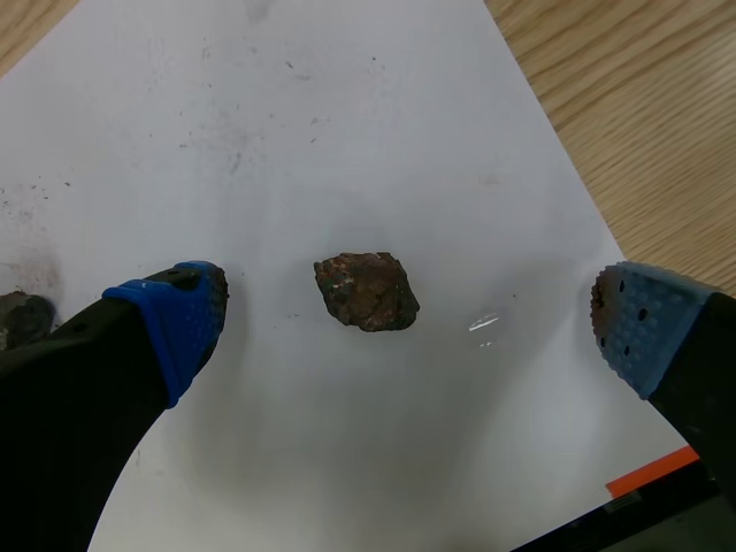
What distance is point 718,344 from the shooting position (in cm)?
7.3

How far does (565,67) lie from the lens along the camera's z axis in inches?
4.07

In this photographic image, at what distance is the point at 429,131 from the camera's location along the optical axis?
0.11 meters

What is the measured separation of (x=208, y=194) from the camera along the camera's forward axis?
11.5cm

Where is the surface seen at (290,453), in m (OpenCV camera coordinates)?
(-0.026, 0.055, 0.146)

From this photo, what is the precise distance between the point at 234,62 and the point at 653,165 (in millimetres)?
104

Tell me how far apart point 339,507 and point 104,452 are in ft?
0.33

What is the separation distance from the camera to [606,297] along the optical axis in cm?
10.5

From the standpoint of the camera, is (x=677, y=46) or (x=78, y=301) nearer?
(x=677, y=46)

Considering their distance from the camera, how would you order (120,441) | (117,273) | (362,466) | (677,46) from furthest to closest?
(362,466) → (117,273) → (677,46) → (120,441)

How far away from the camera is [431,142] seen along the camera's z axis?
0.360 feet

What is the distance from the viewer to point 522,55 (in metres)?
0.10

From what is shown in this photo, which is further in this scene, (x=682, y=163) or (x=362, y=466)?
(x=362, y=466)

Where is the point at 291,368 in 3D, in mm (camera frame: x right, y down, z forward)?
(-24, 25, 134)

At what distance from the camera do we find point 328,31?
0.10 m

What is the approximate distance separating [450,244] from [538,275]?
26 millimetres

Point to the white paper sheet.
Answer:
(346,115)

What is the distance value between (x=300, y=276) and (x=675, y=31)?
4.16 inches

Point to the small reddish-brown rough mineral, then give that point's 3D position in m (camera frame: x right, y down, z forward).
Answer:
[365,291], at (-0.002, 0.002, 0.105)
